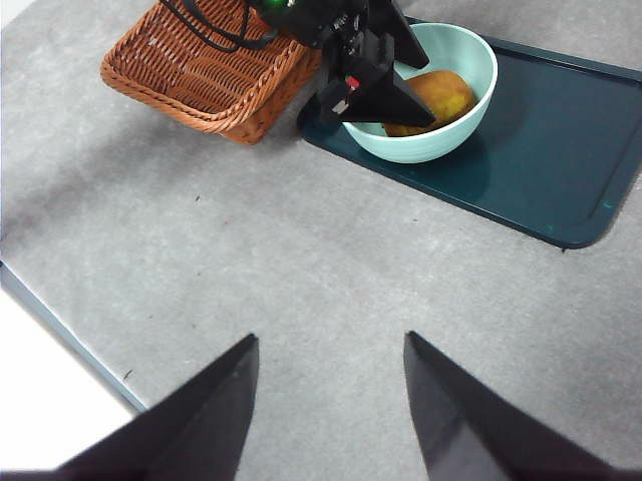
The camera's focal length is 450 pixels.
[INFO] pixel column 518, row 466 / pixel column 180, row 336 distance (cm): 32
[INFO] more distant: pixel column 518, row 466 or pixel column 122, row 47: pixel column 122, row 47
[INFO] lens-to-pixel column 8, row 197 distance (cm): 47
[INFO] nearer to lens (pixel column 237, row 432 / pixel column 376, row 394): pixel column 237, row 432
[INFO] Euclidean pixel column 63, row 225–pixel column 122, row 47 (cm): 18
